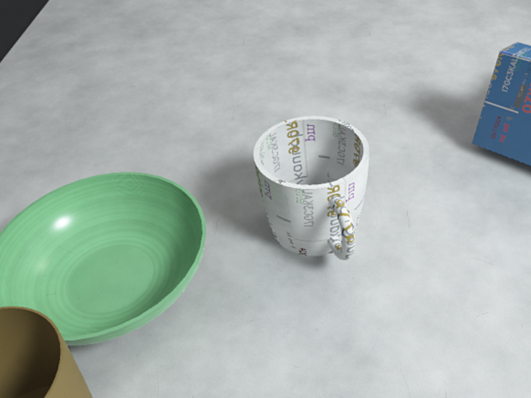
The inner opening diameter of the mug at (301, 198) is 84 mm.
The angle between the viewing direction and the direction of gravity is 46 degrees.
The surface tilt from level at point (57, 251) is 34 degrees.
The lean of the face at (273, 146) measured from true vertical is 2 degrees.
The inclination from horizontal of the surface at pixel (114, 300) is 0 degrees.
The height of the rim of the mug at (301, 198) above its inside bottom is 81 mm.
